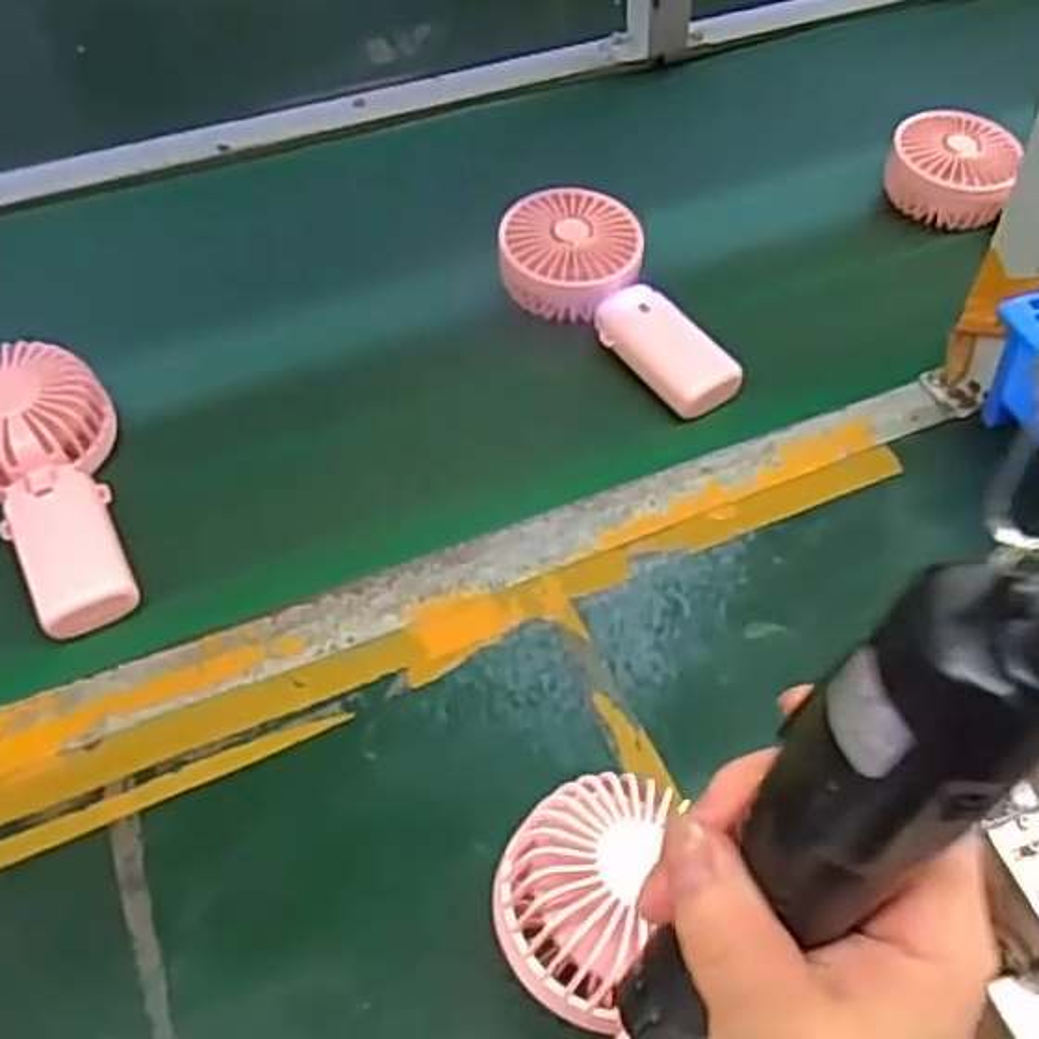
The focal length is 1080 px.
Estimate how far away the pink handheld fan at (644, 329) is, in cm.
65.0
